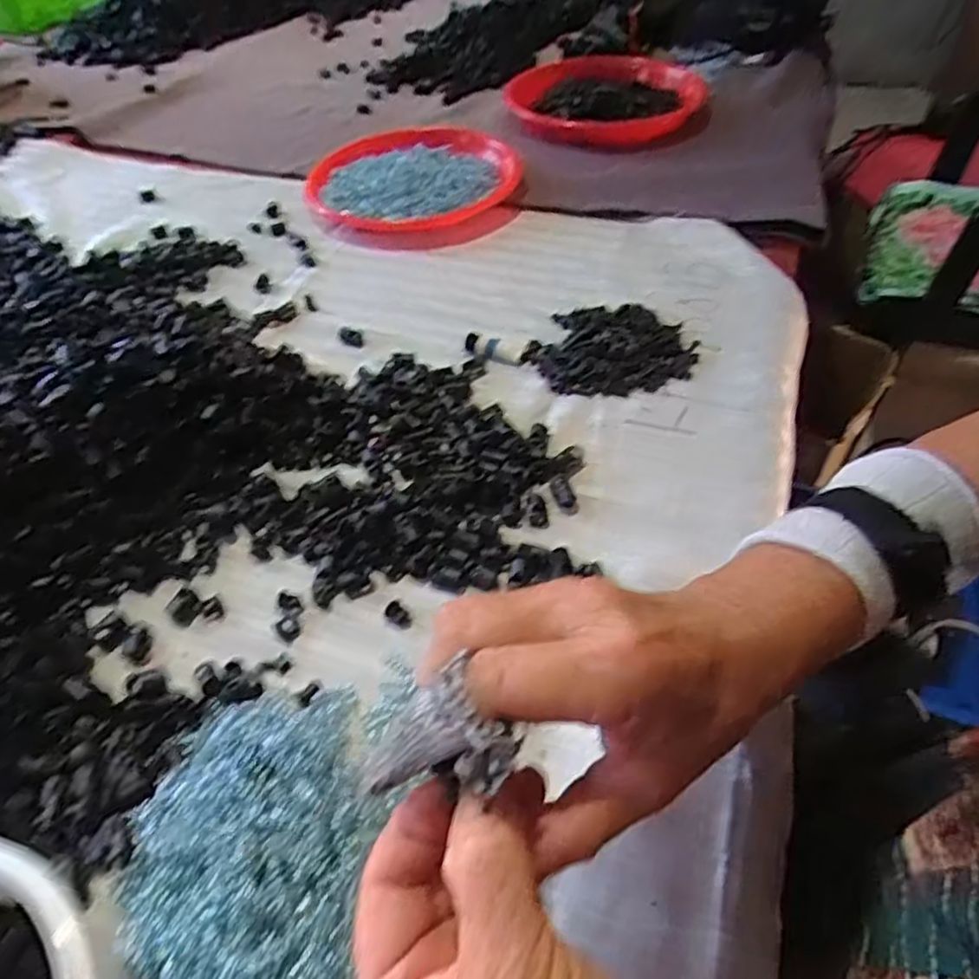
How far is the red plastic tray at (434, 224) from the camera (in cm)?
66.7
